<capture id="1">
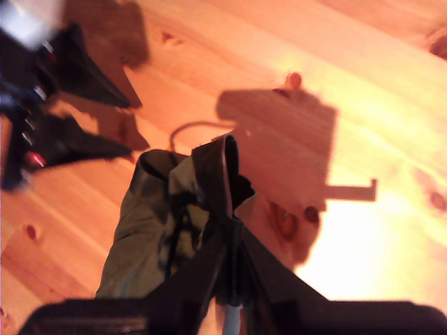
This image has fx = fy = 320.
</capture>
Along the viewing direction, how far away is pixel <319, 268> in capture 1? About 29.4 cm from the camera.
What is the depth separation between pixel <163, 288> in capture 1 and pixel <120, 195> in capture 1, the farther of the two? by 26.2 cm
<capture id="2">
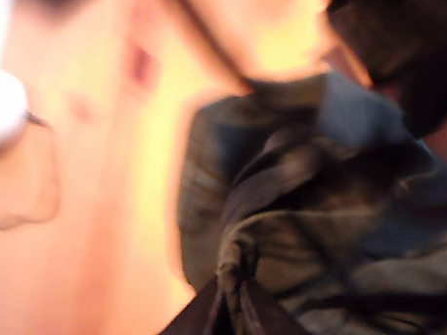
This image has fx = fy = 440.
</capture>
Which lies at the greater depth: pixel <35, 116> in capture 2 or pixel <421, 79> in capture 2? Pixel <35, 116> in capture 2, it's more distant.
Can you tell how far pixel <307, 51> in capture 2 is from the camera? 30.3 cm from the camera.
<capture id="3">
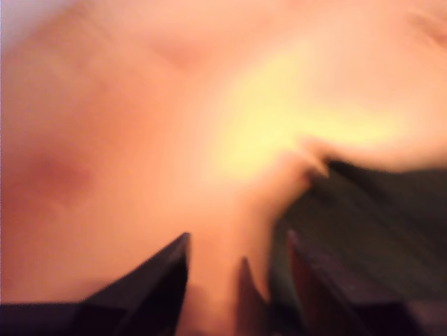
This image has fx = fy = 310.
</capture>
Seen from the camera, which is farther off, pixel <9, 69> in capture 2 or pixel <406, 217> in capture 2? Farther: pixel <9, 69> in capture 2
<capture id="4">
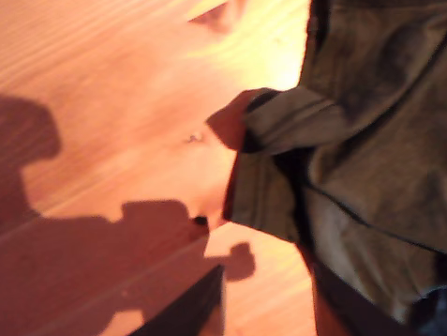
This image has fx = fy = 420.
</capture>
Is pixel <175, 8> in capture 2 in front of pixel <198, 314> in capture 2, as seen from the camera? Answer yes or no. no
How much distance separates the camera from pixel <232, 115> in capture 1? Close to 32.2 cm.
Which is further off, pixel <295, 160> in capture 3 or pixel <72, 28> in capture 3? Pixel <72, 28> in capture 3, it's more distant.
